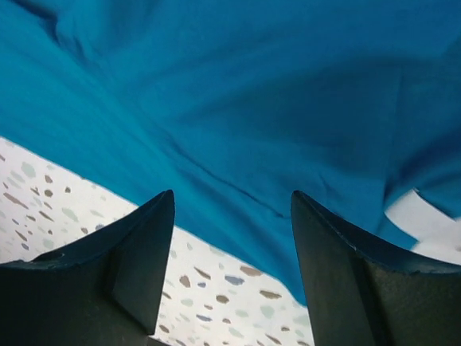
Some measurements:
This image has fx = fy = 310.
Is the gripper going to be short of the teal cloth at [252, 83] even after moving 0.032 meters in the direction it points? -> Yep.
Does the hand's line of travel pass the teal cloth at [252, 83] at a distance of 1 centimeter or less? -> Nope.
